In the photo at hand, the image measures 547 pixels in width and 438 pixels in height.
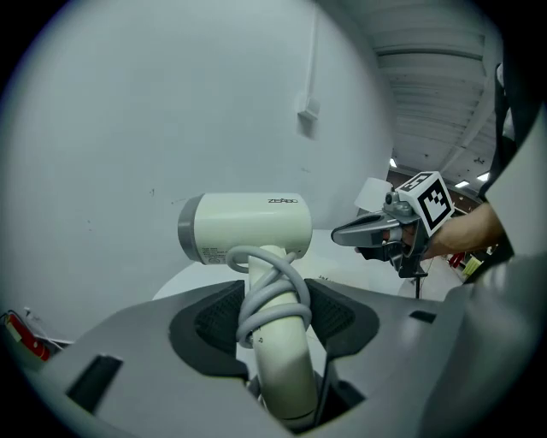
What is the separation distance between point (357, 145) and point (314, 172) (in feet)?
1.694

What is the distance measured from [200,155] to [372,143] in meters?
1.316

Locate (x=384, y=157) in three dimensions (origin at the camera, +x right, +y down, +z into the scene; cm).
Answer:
(132.9, -73.2, 118.1)

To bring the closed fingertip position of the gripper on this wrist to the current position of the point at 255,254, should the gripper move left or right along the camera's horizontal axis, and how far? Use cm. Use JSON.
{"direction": "left", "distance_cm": 2.1}

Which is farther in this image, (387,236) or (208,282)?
(208,282)

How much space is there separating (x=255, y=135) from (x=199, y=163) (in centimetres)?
20.6

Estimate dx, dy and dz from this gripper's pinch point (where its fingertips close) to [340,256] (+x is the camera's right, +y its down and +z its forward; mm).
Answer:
(282, 110, 399)

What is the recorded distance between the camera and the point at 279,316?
6.4cm

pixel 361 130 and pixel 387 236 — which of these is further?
pixel 361 130

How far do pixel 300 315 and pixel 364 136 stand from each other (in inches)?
47.23

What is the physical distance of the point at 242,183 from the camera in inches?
16.98

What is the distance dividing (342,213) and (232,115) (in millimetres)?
950

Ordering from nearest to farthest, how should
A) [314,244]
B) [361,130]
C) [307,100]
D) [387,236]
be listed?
[387,236], [307,100], [314,244], [361,130]

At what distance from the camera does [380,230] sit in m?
0.151

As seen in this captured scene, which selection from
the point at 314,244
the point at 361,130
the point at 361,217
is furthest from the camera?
the point at 361,130

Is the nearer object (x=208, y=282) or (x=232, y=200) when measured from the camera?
(x=232, y=200)

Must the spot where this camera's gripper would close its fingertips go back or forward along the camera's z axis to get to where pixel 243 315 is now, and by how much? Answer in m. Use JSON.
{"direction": "back", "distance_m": 0.039}

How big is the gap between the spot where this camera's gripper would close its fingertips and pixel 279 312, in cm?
4.6

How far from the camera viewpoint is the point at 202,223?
97 millimetres

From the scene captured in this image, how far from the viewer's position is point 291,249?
0.107 m

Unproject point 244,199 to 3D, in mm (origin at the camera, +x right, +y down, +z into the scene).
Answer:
(-25, -16, 108)

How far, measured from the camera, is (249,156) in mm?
408

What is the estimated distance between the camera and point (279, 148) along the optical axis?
45.4cm

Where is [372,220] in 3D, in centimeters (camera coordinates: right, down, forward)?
(18.0, 0.3, 20.2)

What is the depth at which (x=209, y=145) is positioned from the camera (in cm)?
32.6

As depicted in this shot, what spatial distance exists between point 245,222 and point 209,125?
0.373 meters

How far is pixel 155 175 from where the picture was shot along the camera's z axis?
27.0cm
